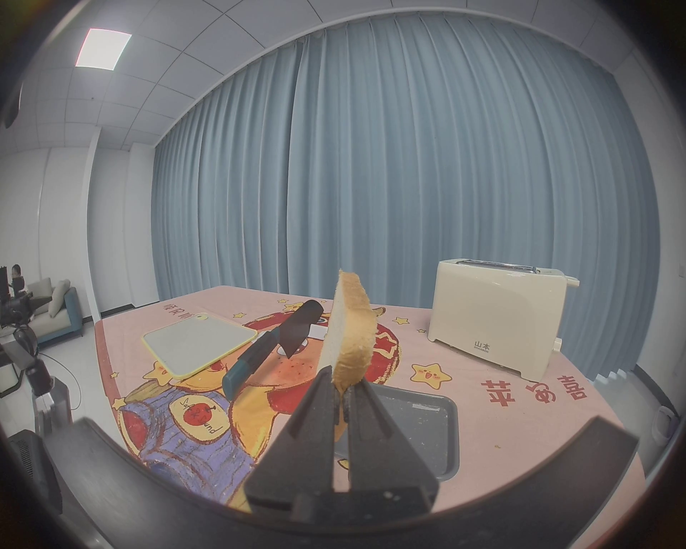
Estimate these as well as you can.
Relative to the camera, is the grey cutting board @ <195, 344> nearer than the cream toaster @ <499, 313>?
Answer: Nope.
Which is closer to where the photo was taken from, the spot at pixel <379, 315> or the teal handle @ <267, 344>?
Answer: teal handle @ <267, 344>
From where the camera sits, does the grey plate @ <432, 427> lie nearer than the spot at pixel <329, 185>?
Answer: Yep.
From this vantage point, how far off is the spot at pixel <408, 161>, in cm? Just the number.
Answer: 88.7
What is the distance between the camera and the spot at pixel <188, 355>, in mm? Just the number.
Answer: 268
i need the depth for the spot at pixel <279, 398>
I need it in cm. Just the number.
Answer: 20.8
